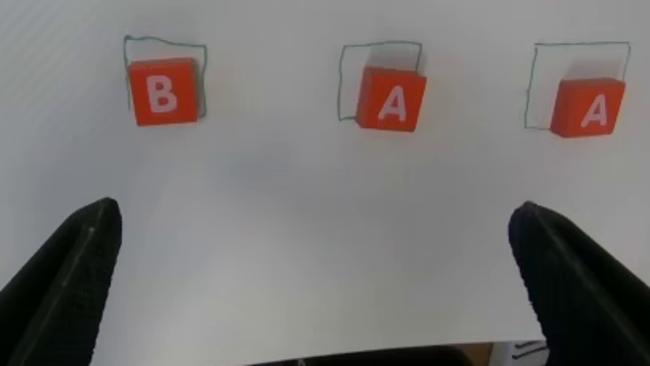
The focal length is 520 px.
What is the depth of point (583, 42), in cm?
27.8
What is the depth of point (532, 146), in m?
0.304
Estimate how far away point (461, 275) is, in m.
0.341
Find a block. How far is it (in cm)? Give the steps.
Position in the image: (589, 98)
Edge pixels: (588, 79), (588, 135)
Span in the image = 135 - 79 = 56 px
Actual span ≈ 3.1 cm
Distance from the camera = focal length · actual span / span in the image = 520 · 3.1 / 56 = 28.8 cm
